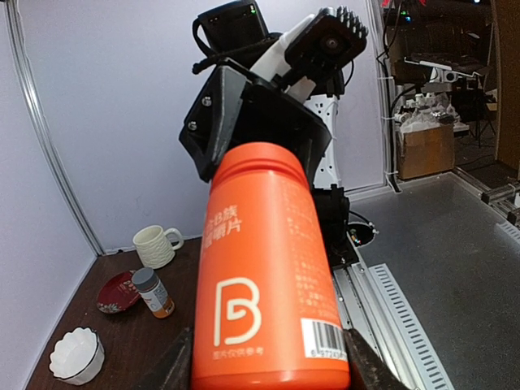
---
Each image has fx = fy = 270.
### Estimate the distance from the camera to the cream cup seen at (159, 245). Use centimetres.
approximately 67.0 cm

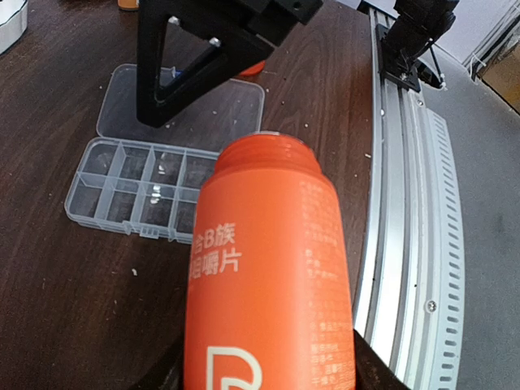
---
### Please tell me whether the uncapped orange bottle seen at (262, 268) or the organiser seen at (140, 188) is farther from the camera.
the organiser

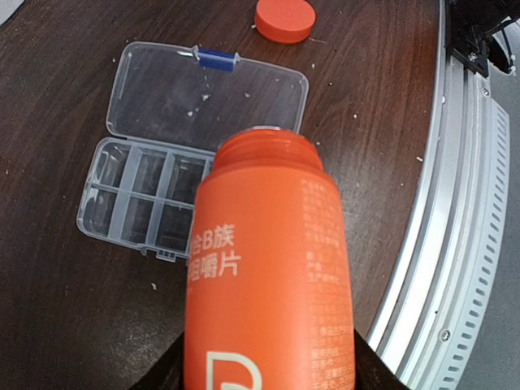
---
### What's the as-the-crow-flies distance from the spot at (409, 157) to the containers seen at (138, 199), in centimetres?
approximately 21.0 cm

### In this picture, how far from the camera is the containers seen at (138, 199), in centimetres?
approximately 16.7 cm

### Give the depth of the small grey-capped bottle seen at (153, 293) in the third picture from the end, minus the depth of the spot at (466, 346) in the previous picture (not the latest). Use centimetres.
29.7 cm

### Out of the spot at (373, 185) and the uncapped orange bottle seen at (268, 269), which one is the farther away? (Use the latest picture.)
the spot at (373, 185)

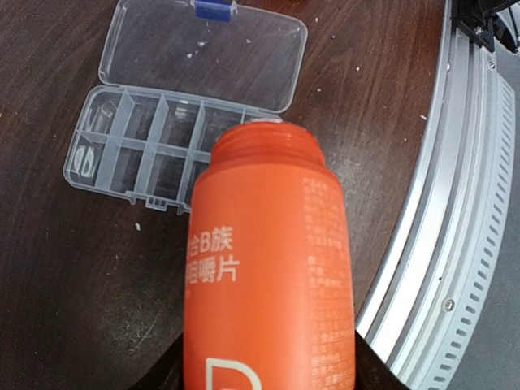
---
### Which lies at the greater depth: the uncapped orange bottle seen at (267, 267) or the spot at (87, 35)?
the spot at (87, 35)

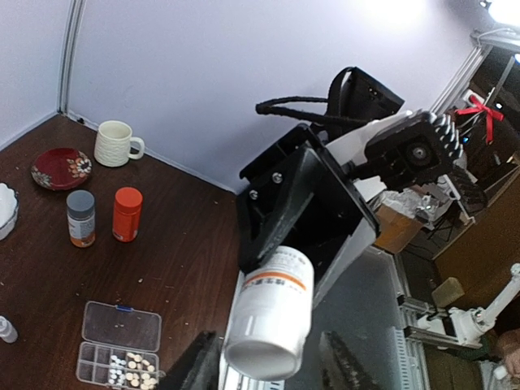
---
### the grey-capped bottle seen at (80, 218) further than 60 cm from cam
nope

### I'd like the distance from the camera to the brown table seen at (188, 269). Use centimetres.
approximately 53.2 cm

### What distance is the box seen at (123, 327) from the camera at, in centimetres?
approximately 38.0 cm

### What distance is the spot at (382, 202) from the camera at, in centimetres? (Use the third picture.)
approximately 19.6 cm

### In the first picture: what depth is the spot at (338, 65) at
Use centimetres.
approximately 16.3 cm

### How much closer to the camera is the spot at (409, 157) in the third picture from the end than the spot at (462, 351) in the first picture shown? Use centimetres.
10.0 cm

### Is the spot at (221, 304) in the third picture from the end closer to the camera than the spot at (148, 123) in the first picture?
yep

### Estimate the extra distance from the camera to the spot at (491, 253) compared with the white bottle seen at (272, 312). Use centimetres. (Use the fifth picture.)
approximately 188.5 cm

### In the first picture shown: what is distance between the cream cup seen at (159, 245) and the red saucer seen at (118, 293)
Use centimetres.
approximately 17.1 cm

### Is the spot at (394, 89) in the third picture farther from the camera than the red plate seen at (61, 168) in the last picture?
nope

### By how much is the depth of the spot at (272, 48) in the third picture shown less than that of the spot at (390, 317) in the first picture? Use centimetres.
20.5 cm

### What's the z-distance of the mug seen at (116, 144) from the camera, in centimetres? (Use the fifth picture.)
approximately 58.7 cm

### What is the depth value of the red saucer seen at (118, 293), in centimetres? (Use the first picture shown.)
approximately 61.2 cm

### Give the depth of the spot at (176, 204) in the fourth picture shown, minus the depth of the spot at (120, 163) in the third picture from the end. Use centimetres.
-2.2 cm

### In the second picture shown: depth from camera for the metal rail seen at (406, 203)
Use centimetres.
approximately 24.3 cm

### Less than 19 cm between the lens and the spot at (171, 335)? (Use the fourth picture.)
yep

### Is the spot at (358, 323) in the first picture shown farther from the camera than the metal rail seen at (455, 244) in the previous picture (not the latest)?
yep

